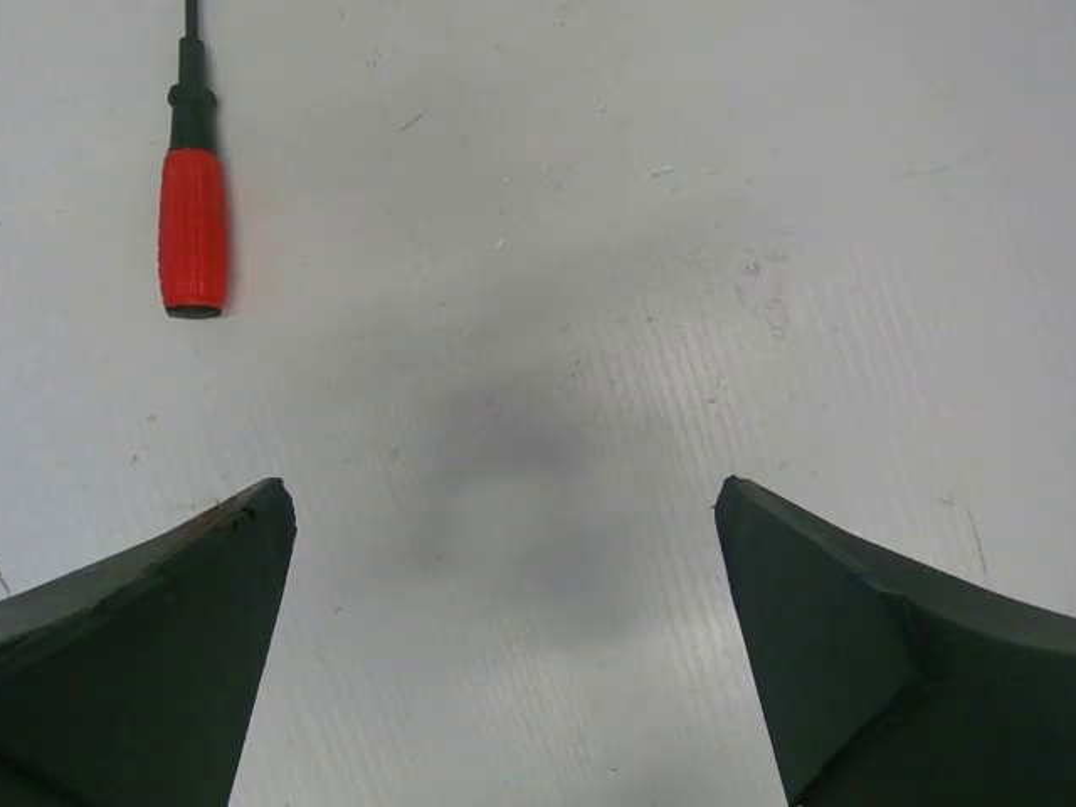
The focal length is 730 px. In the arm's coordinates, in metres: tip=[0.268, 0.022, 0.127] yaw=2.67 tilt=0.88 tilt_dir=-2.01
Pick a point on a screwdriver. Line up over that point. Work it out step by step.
Screwdriver: pixel (194, 247)
Where the gripper would land: (527, 458)
Error right in the image: about -0.113 m
Error up in the image: about 0.074 m
Image right, in the arm's axes = (cos(yaw), sin(yaw)) = (cos(2.67), sin(2.67)) = (-0.891, 0.454)
Image up, in the arm's axes = (-sin(yaw), cos(yaw)) = (-0.454, -0.891)
Move = error right * image right + error up * image up = -0.113 * (-0.891, 0.454) + 0.074 * (-0.454, -0.891) = (0.067, -0.117) m
New position = tip + move = (0.268, 0.022) + (0.067, -0.117) = (0.335, -0.095) m
Length of the move = sqrt(0.067^2 + (-0.117)^2) = 0.135 m
Already lined up (within 0.02 m)? 0.135 >= 0.02, so no
